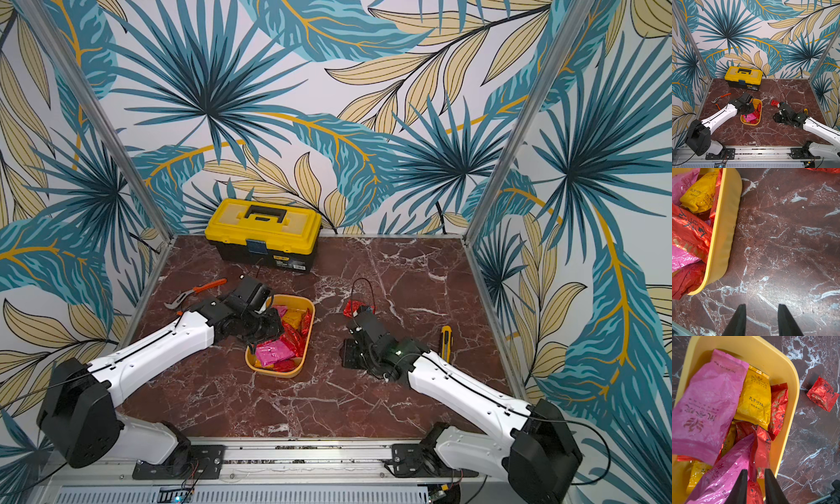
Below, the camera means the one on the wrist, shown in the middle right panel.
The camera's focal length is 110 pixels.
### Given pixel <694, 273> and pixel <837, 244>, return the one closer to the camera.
pixel <837, 244>

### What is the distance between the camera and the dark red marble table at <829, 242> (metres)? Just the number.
0.16

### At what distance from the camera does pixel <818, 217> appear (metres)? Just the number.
0.17

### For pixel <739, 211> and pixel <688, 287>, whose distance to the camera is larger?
pixel <739, 211>

